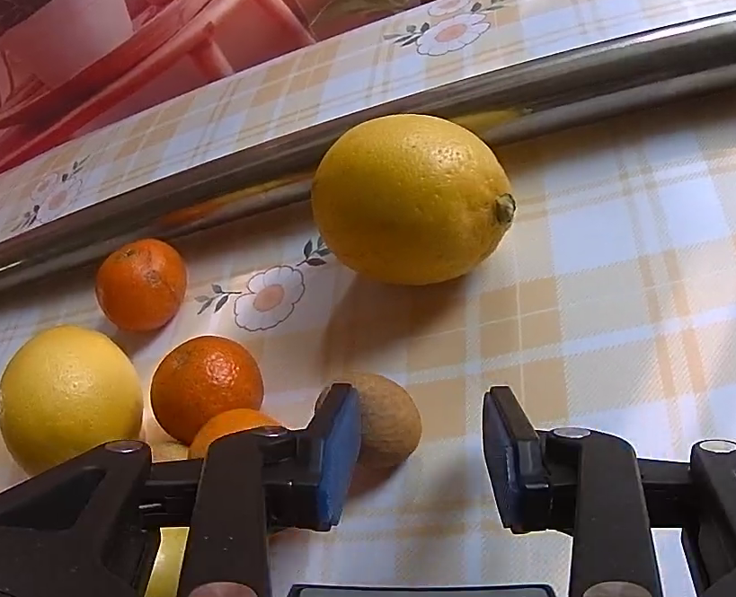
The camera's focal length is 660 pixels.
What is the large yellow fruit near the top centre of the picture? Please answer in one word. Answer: Lemon
What distance separates the lemon at (409,199) from the camera? No need to be exact. Answer: About 20cm
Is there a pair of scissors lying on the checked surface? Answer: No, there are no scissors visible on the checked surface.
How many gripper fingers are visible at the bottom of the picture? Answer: There are two gripper fingers visible.
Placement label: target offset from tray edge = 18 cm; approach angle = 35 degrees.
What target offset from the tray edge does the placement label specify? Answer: 18 cm
Where along the depth axis is the point at (509,358), counting from the camera? No need to be exact. Answer: About 21cm
